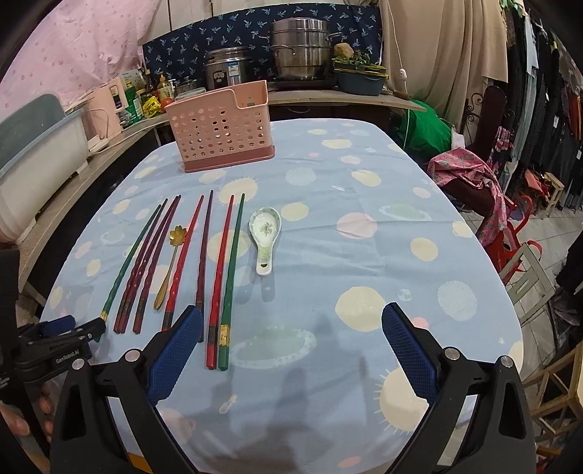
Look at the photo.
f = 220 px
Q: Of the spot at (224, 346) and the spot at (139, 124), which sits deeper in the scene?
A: spot at (139, 124)
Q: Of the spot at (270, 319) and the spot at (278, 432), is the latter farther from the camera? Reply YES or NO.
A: NO
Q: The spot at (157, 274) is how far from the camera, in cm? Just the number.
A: 23.2
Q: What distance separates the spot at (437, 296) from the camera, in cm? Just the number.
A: 18.6
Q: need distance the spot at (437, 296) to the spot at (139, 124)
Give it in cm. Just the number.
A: 106.4
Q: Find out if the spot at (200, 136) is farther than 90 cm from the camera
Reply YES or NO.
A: NO
